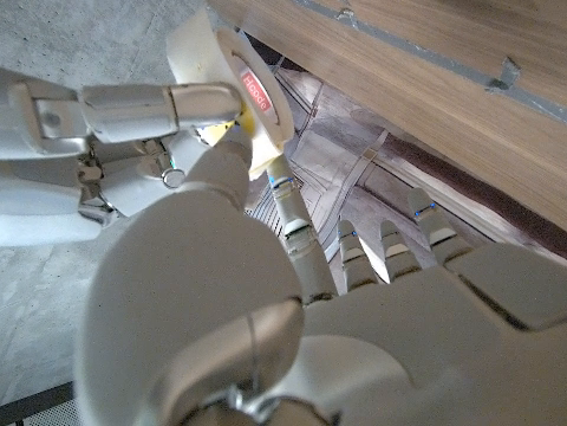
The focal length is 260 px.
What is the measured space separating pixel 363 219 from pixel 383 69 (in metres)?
0.26

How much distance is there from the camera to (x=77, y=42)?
69.2 cm

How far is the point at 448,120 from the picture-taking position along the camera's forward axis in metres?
0.32

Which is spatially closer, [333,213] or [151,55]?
[333,213]

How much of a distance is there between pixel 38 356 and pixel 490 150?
1592 mm

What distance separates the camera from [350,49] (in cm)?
35.0

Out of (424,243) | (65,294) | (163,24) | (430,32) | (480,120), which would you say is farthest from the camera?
(65,294)

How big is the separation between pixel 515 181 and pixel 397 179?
185 millimetres

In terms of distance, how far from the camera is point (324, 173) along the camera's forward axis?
58.3cm

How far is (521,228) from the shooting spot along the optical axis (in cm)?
36.5

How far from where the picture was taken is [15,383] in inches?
45.59

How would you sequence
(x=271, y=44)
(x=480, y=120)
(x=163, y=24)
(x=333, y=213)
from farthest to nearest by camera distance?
(x=163, y=24) → (x=271, y=44) → (x=333, y=213) → (x=480, y=120)

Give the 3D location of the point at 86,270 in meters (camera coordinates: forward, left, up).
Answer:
(1.056, 0.708, -0.195)

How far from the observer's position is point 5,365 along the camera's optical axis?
3.531ft

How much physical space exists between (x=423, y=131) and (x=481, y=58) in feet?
0.81

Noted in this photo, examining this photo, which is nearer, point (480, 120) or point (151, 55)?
point (480, 120)

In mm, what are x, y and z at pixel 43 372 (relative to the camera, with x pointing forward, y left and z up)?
(1206, 979, -606)

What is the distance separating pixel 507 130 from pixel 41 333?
58.60 inches

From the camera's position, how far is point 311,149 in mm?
627

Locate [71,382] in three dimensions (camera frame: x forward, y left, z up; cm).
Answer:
(133.3, 96.7, -72.4)

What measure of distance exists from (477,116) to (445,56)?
86 millimetres

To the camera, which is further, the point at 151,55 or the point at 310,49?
the point at 151,55

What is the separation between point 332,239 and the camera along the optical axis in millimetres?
555
